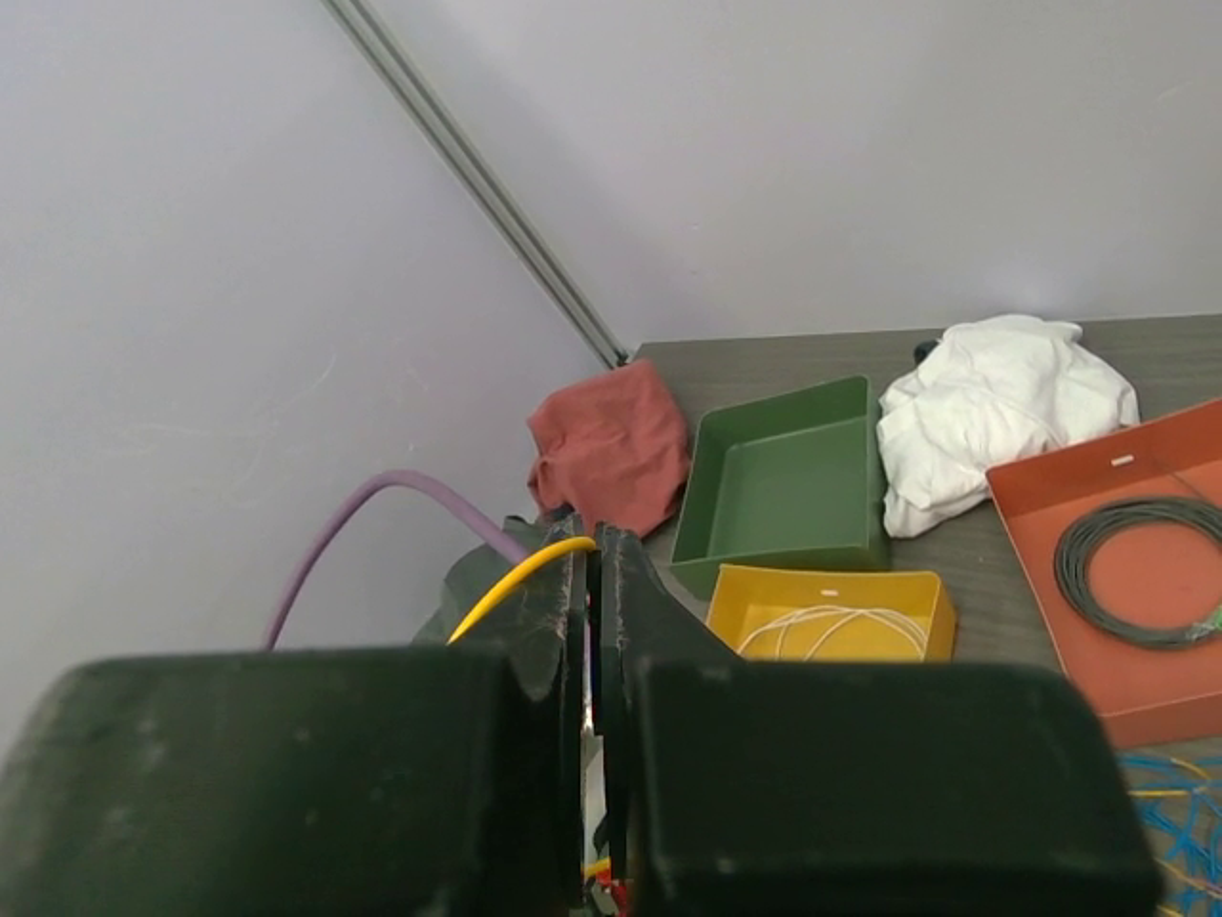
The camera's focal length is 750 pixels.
Taking the black coil as the fixed target, in which direction, right or left, must the yellow tray @ 753,597 travel within the frame?
Answer:
right
In camera terms, the target is the orange tray @ 1156,574: what left/right, up/down and forward/back move should the green box @ 787,482 make to get there? I need it in cm.
Answer:
right 20.5, down 5.7, back 23.3
Which vertical direction in the frame gets the white cloth @ 1007,390 over to the yellow tray @ 753,597?
Answer:
down
Imagine the robot picked up the pink cloth @ 613,459 and placed it at the orange tray @ 1156,574. Would it have moved the object closer to the camera or farther from the camera?
Answer:
closer
